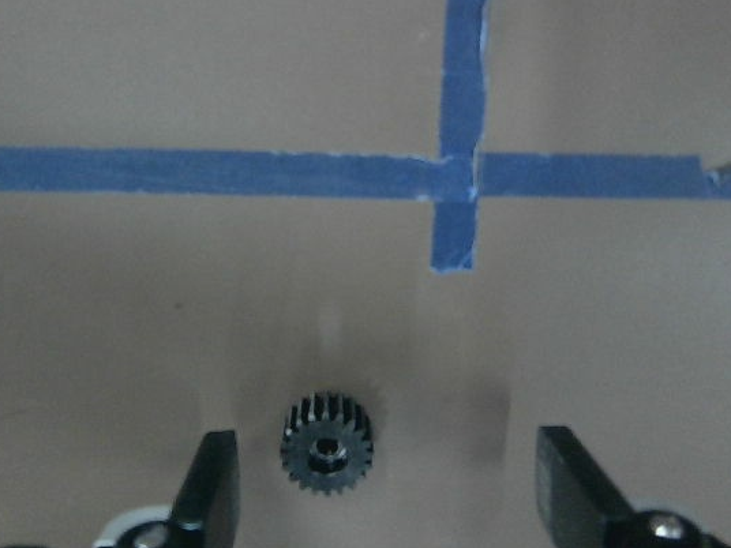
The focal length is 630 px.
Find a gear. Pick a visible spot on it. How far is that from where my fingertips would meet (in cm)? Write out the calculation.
Where the fingertips would meet: pixel (384, 455), depth ≈ 16.0 cm
Gear: pixel (326, 450), depth ≈ 14.9 cm
Ahead = object depth − fingertip depth = 14.9 − 16.0 = -1.1 cm
Right of the fingertips ≈ -1.4 cm
Down from the fingertips ≈ -0.5 cm
Distance = √(ahead² + right² + down²) = √((-1.1)² + (-1.4)² + (-0.5)²) = 1.8 cm
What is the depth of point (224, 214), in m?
0.142
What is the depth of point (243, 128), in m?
0.138
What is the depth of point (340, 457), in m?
0.148
